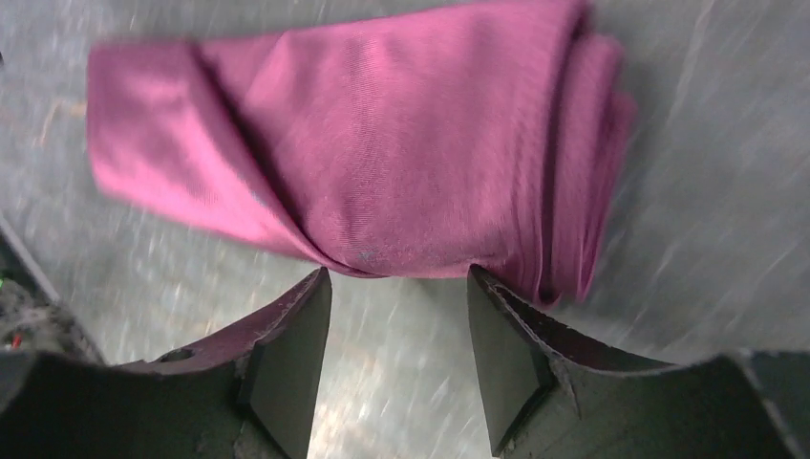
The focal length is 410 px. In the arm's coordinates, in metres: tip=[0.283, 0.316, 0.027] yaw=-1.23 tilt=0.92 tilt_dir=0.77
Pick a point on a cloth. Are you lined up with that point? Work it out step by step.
Cloth: pixel (394, 145)
Spot straight below the gripper: (407, 274)
Gap right in the image: about -0.004 m
Gap up in the image: about 0.048 m
Image right, in the arm's axes = (cos(yaw), sin(yaw)) = (cos(-1.23), sin(-1.23)) = (0.334, -0.942)
Image up, in the arm's axes = (-sin(yaw), cos(yaw)) = (0.942, 0.334)
Move = gap right * image right + gap up * image up = -0.004 * (0.334, -0.942) + 0.048 * (0.942, 0.334) = (0.044, 0.020) m
New position = tip + move = (0.283, 0.316) + (0.044, 0.020) = (0.327, 0.336) m
Distance to move = sqrt(0.044^2 + 0.020^2) = 0.048 m
Lined up (within 0.02 m)? 0.048 >= 0.02, so no
